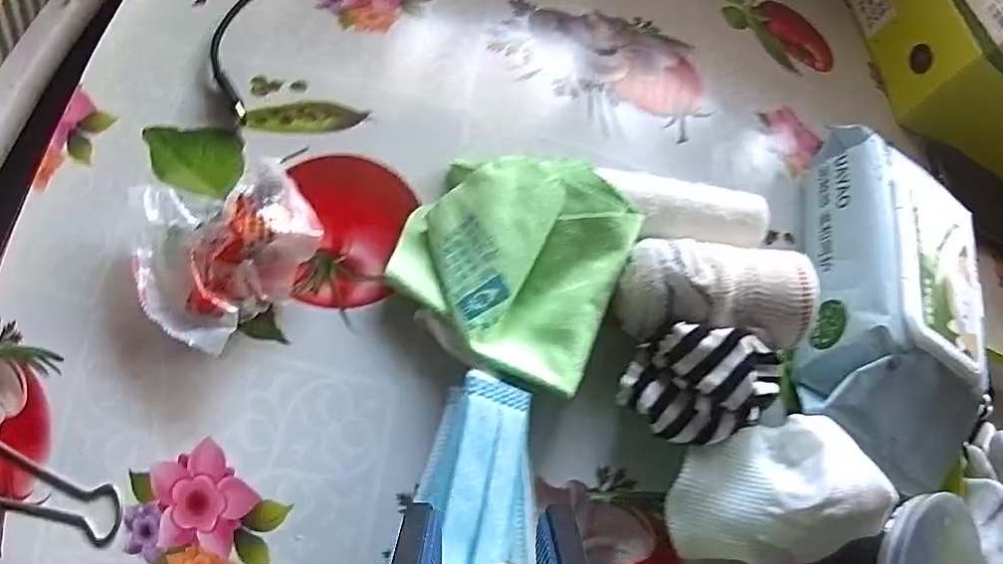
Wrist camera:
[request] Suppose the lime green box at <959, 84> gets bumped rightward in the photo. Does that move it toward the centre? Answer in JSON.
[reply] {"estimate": "no"}
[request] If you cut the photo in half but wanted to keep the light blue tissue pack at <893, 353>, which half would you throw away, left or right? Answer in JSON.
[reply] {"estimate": "left"}
